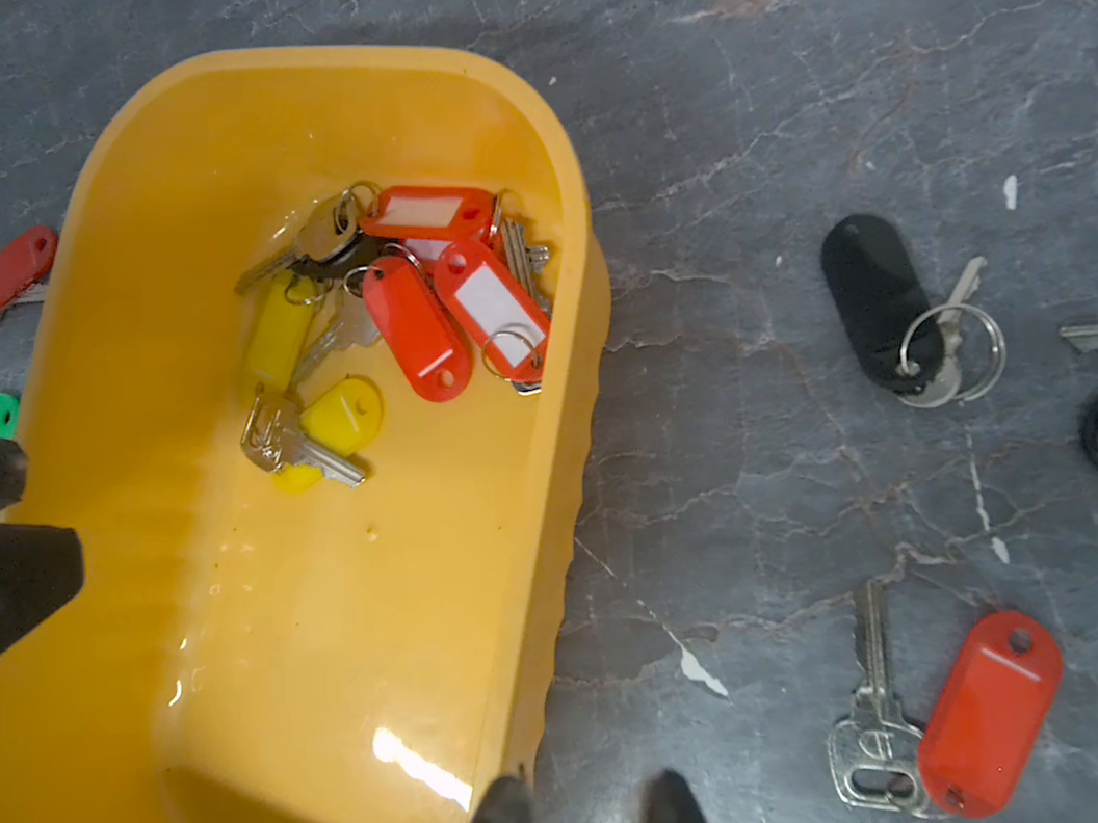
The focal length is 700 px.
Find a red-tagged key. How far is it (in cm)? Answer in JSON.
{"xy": [423, 339], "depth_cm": 22.8}
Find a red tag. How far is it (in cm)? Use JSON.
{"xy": [1005, 677], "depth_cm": 17.5}
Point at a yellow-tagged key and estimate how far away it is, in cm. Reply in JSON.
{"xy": [347, 417], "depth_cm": 24.1}
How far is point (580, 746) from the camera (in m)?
0.208
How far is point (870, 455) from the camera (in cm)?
19.4
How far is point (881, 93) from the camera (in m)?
0.206
